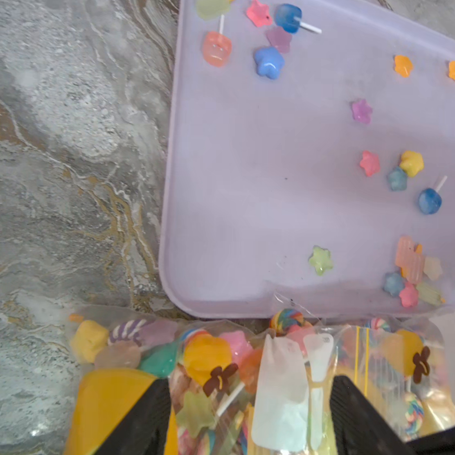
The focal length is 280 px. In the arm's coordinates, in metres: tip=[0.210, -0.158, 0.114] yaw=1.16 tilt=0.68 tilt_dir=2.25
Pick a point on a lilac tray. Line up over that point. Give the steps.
Lilac tray: pixel (270, 191)
Spot straight below the gripper: (209, 340)
Error right in the image ≈ 0.052 m
Error up in the image ≈ 0.097 m
Image right, in the arm's axes = (cos(yaw), sin(yaw)) = (cos(1.16), sin(1.16)) = (0.399, 0.917)
Image up, in the arm's axes = (-sin(yaw), cos(yaw)) = (-0.917, 0.399)
Move = error right × image right + error up × image up = 0.052 × (0.399, 0.917) + 0.097 × (-0.917, 0.399) = (-0.068, 0.086) m
Goal = tip + move = (0.210, -0.158) + (-0.068, 0.086) = (0.142, -0.072) m
Length of the move = √((-0.068)² + 0.086²) = 0.110 m
Lined up to begin with (within 0.02 m)? 0.110 ≥ 0.02, so no
